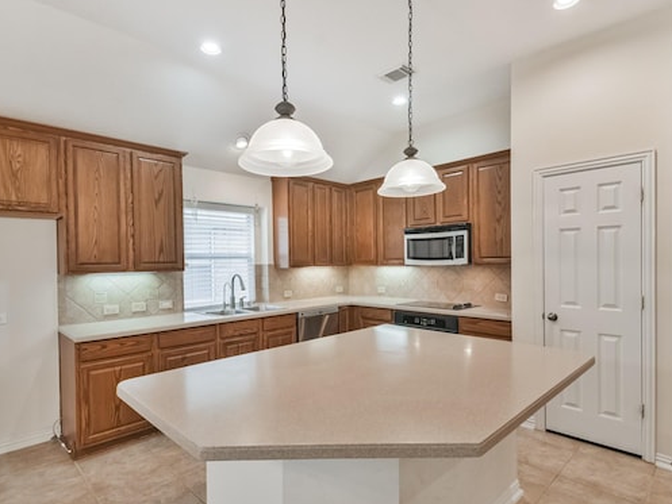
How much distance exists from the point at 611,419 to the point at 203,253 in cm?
396

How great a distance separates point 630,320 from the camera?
105 inches

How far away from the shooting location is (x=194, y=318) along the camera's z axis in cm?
352

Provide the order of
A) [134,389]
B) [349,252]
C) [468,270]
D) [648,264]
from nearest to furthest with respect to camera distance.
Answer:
[134,389] < [648,264] < [468,270] < [349,252]

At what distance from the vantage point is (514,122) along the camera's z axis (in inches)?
126

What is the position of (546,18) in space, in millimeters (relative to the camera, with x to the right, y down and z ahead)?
(1421, -1575, 2588)

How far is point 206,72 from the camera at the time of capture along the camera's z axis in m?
3.19

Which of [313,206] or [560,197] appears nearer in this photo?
[560,197]

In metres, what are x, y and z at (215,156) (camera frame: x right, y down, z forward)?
(-1.29, -1.03, 4.08)

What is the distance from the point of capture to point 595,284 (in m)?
2.82

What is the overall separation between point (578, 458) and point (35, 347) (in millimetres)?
4218

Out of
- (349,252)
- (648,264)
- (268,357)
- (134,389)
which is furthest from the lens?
(349,252)

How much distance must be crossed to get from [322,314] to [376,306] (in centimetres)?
63

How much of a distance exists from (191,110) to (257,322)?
2092mm

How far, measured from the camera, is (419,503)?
1486 millimetres

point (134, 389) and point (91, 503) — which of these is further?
point (91, 503)

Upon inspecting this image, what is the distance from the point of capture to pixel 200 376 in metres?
1.66

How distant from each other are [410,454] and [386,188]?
1.61m

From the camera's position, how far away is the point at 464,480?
1.80 m

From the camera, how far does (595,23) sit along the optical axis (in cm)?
268

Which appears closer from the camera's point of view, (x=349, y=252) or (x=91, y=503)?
(x=91, y=503)

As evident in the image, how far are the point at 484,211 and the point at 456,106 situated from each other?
1.19 metres

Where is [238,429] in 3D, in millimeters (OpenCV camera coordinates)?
(-293, 532, 1139)
